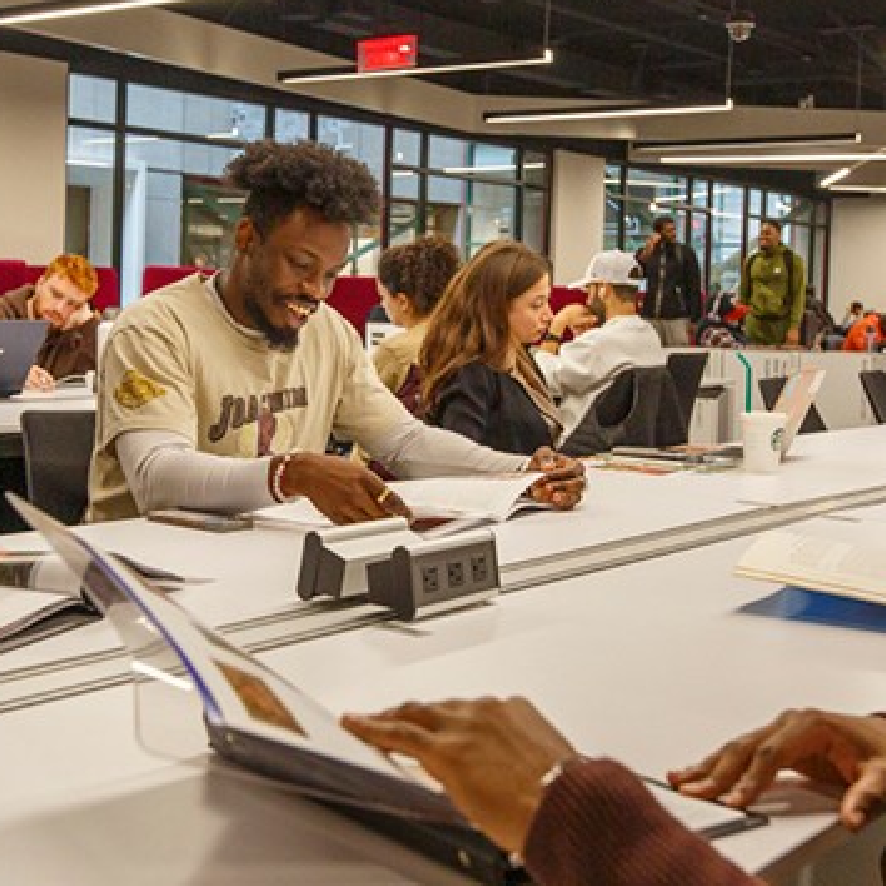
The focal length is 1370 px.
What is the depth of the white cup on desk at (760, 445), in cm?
312.3
